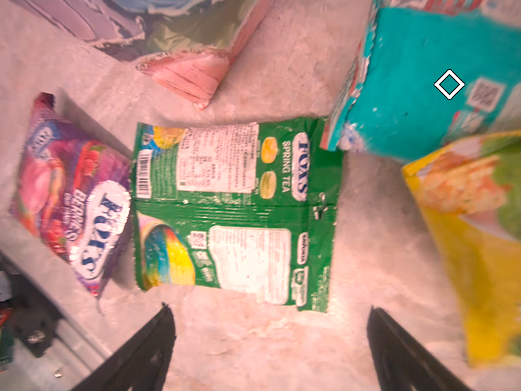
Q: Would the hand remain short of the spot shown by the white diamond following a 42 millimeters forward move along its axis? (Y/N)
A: Y
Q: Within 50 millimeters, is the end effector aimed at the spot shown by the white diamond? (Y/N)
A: N
